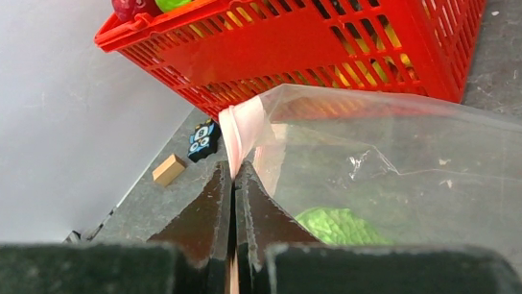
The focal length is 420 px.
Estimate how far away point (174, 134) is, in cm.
77.7
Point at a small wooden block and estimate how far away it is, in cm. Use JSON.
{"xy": [169, 169], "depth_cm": 67.5}
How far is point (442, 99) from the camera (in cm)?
40.0
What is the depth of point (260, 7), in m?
0.378
